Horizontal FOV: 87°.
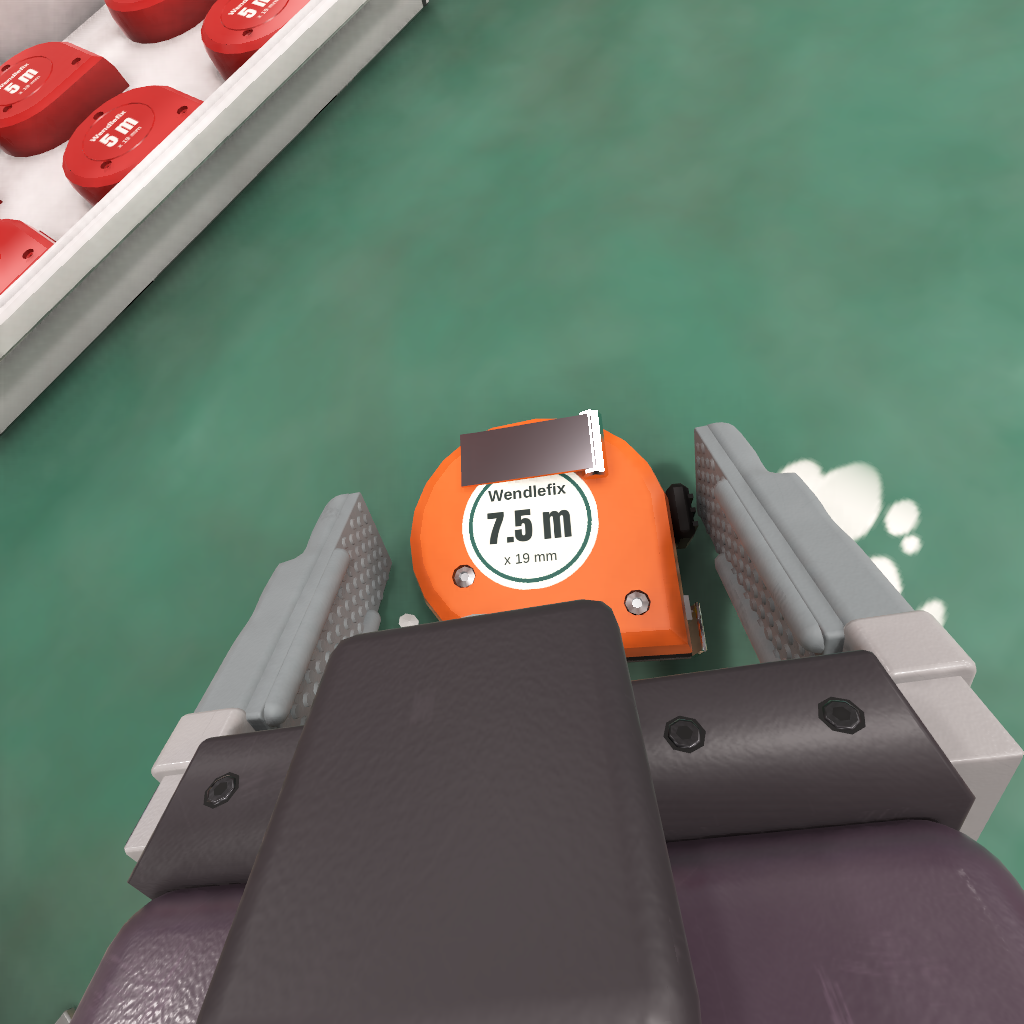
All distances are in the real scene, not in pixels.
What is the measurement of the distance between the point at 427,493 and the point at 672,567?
2.69 inches

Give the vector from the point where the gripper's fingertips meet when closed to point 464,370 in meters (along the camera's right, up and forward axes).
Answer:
(-0.023, 0.050, 0.045)

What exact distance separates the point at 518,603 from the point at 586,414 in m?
0.05

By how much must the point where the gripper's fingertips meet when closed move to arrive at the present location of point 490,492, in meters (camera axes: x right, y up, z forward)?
(-0.011, 0.002, -0.013)

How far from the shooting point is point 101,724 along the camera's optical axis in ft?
0.59

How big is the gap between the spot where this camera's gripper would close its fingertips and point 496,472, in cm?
1.7

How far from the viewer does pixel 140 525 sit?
0.20 m

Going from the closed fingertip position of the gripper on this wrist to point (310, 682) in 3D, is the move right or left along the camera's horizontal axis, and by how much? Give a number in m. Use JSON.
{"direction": "left", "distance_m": 0.047}

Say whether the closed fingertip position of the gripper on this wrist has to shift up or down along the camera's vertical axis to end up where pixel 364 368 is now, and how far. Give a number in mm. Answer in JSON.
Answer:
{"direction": "up", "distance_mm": 53}

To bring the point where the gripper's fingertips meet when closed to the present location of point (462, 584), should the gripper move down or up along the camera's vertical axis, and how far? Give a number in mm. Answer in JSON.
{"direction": "down", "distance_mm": 22}

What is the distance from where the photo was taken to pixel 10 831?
0.17 m

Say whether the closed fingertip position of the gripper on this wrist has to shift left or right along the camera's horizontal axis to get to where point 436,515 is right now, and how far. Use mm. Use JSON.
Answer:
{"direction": "left", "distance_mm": 26}

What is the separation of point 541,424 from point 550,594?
0.05 metres

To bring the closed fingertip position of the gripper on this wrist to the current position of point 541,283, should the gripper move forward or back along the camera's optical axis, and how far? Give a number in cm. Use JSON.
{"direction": "forward", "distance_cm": 5.2}

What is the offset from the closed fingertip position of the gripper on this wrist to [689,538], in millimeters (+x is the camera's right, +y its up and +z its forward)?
(43, -11, -14)

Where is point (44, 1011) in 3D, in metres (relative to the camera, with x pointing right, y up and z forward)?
(-0.134, -0.143, 0.154)

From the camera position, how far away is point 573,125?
0.776ft

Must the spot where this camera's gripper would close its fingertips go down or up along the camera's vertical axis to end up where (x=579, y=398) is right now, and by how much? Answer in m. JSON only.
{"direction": "up", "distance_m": 0.037}

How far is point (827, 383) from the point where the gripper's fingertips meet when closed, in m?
0.11

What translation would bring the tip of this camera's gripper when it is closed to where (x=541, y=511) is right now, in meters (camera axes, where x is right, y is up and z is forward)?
(0.002, -0.003, -0.017)
